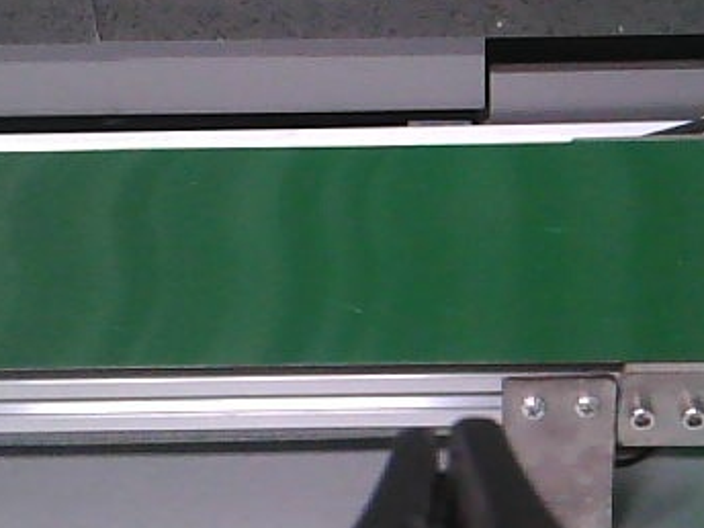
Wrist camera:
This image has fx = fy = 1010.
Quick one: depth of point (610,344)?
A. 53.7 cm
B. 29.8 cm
B
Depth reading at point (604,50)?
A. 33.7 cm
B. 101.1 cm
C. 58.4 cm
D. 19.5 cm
C
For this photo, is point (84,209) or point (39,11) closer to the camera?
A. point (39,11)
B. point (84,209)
B
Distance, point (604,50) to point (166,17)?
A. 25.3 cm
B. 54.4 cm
A
